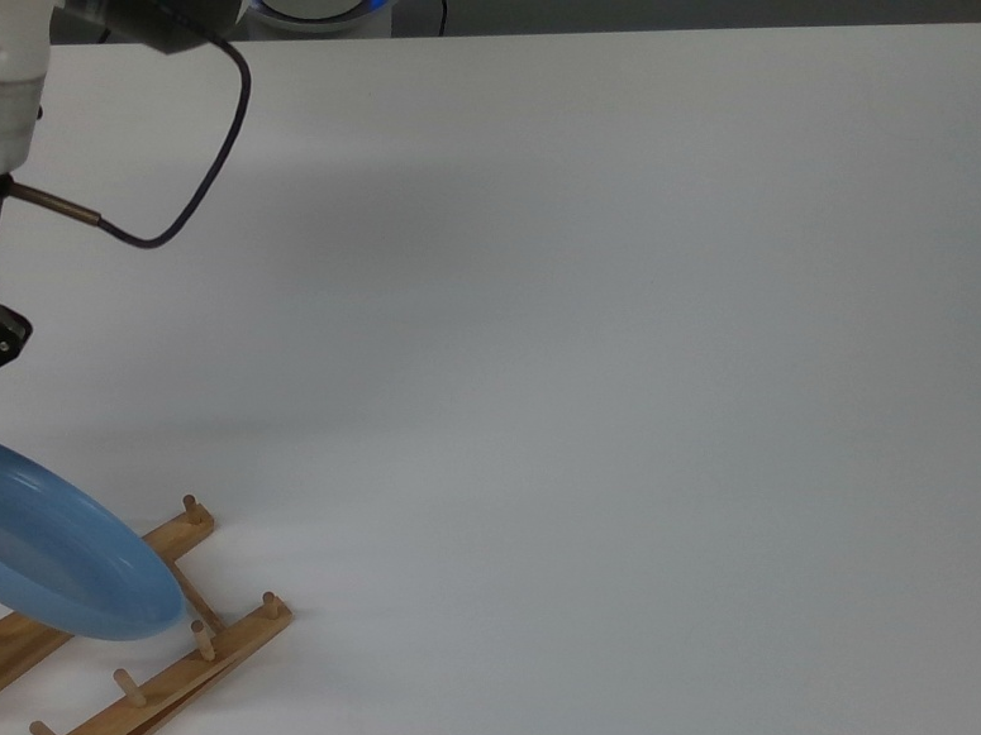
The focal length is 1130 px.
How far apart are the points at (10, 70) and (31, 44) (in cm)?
1.5
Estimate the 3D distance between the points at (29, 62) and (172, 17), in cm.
8.8
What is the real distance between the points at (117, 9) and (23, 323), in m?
0.17
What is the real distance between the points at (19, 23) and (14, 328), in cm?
16.5
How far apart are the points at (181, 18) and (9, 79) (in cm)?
10.0
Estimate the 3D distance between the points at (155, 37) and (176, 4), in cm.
3.3
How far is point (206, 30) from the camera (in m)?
0.57
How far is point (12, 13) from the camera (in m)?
0.47
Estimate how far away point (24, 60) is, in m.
0.49
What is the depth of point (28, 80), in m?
0.50
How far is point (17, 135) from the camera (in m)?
0.51
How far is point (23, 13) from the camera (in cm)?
47.5
